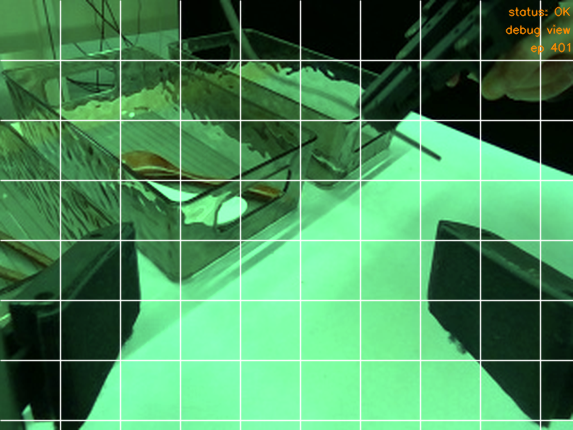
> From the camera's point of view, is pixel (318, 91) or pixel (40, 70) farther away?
Pixel (318, 91).
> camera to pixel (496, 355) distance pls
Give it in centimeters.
Around 7.9 centimeters.
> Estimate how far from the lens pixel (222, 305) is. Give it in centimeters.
Around 27.6 centimeters.
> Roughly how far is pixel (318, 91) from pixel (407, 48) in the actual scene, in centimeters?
Around 27.3 centimeters.
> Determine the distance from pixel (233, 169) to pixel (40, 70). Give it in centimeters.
Around 21.2 centimeters.
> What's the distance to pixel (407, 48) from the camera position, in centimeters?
Around 27.2 centimeters.
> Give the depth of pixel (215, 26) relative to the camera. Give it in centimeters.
Around 127.8 centimeters.
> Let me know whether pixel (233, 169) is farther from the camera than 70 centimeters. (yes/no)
No.
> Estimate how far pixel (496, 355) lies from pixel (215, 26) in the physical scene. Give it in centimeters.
Around 139.6 centimeters.
